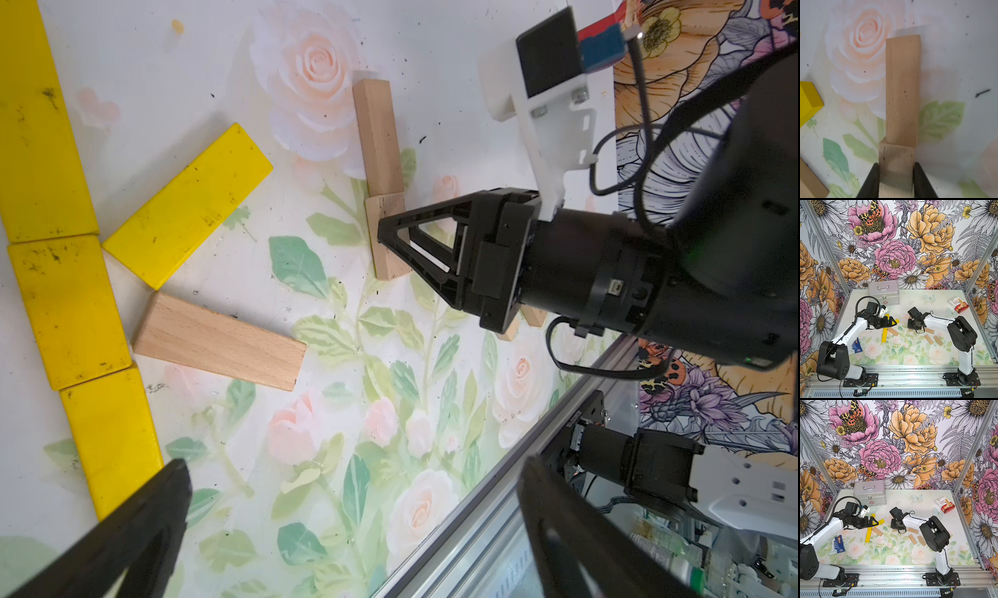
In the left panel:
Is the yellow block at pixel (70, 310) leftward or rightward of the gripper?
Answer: left
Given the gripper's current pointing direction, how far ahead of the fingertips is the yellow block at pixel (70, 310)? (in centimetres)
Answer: 6.3
